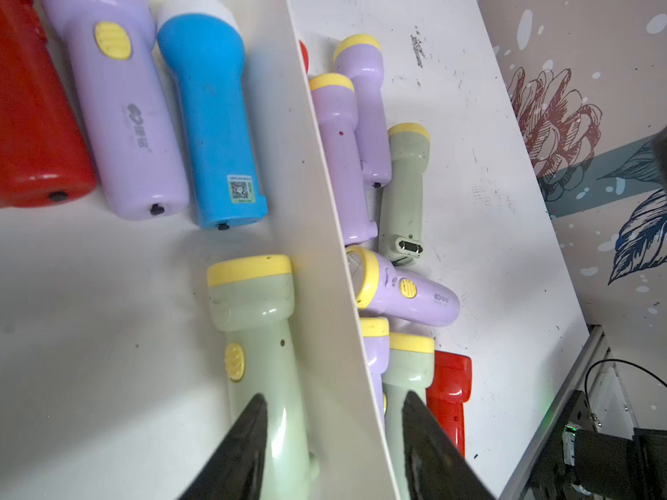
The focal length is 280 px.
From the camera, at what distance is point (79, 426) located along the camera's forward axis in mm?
126

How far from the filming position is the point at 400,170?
0.820 feet

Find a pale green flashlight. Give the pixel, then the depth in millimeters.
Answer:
(258, 329), 141 millimeters

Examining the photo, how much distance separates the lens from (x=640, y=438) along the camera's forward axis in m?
0.303

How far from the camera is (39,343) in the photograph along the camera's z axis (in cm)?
12.3

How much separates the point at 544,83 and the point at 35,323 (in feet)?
2.571

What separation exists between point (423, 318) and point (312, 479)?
0.426 feet

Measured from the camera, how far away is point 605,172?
513 mm

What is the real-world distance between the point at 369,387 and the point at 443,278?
0.688 ft

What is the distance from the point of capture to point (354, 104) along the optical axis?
0.218m

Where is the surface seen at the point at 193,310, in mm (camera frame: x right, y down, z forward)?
(-79, 32, 160)

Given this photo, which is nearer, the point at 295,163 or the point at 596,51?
the point at 295,163

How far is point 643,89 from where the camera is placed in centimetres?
45.8

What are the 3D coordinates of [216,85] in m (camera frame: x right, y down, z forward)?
(-0.066, -0.087, 0.156)

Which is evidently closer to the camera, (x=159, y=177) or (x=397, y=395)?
(x=159, y=177)

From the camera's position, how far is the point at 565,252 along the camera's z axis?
0.585 metres

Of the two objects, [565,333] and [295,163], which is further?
[565,333]

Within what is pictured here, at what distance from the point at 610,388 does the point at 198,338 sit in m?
0.688
